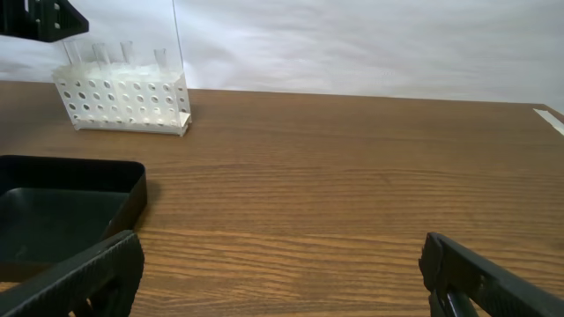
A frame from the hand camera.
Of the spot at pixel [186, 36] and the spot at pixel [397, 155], the spot at pixel [186, 36] is higher.
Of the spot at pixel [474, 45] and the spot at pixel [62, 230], the spot at pixel [62, 230] is lower.
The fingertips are 16 cm off the table.
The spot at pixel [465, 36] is 13 cm above the table.
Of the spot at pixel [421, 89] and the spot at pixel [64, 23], the spot at pixel [64, 23] is higher.
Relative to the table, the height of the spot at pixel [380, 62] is 7 cm.
